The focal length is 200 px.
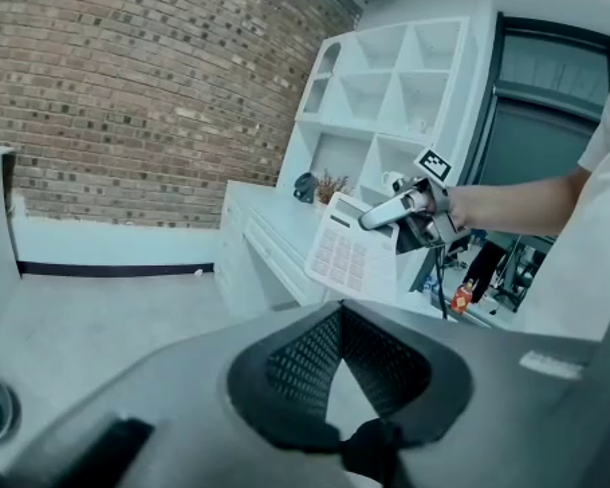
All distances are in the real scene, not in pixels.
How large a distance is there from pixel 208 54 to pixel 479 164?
1767 mm

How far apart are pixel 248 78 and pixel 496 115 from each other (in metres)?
1.648

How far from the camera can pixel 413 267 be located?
43.40 inches

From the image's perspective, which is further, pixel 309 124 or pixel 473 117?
pixel 309 124

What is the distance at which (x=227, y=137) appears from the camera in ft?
3.846

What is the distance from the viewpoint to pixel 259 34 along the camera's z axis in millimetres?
865

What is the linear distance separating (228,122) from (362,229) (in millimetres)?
1267

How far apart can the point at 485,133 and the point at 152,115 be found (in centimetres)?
196.6

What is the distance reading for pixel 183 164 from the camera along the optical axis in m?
1.108

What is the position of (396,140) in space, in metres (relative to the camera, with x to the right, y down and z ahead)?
(0.396, -0.449, 0.745)

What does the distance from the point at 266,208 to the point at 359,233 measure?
2.467 feet

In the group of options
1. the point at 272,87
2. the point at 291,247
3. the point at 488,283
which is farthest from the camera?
the point at 272,87

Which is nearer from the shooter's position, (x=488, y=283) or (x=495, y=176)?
(x=495, y=176)

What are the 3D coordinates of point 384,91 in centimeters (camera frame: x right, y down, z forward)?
(45.4, -89.2, 91.5)

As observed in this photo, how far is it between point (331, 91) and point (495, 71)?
1119 mm

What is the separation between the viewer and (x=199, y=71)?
0.852m

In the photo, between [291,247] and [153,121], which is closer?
[291,247]

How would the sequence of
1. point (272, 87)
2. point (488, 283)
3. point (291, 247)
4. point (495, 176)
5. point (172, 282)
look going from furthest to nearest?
point (172, 282) > point (272, 87) > point (488, 283) > point (495, 176) > point (291, 247)

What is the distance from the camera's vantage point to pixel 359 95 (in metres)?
1.074

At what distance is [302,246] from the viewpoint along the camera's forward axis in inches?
27.87

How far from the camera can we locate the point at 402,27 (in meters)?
0.594

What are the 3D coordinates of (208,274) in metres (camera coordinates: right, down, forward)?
(-0.740, 0.245, 1.530)

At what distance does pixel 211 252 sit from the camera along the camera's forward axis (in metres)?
1.501
